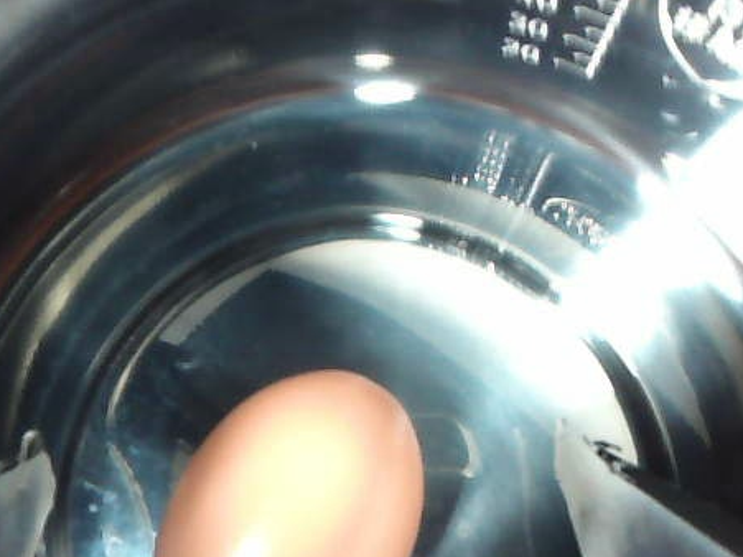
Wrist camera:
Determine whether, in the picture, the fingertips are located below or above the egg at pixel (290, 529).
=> Above.
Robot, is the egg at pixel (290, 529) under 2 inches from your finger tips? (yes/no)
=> Yes.
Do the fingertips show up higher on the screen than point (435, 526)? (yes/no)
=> Yes.
